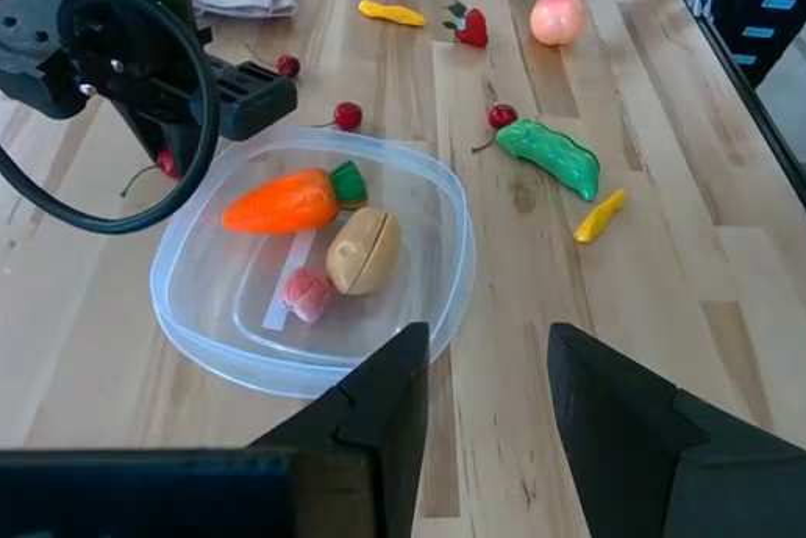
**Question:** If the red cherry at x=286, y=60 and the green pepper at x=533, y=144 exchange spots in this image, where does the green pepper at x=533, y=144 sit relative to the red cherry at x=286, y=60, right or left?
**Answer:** Left.

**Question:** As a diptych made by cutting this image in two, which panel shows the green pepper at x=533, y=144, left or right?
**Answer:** Right.

